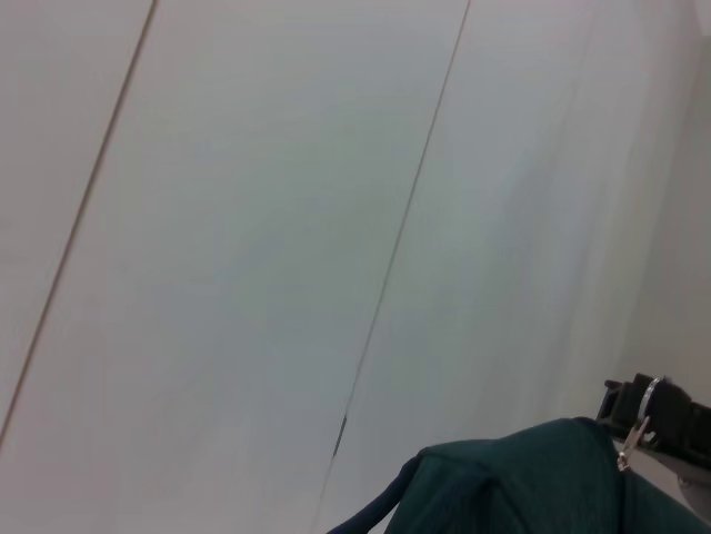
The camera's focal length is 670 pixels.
(1) For the log: distance between the spot at (x=493, y=429) and the spot at (x=548, y=156), in inches? A rough figure will do. Say it as you would aloud.
Solution: Eighteen inches
(2) For the log: distance between the spot at (x=109, y=99) and the spot at (x=563, y=282), in inches? A rough figure will do. Say it as you would aloud.
Solution: Thirty-nine inches
(3) For the log: distance between the spot at (x=460, y=188) and the spot at (x=248, y=495), in inches? A rough figure will do. Say it as you would aloud.
Solution: Eighteen inches
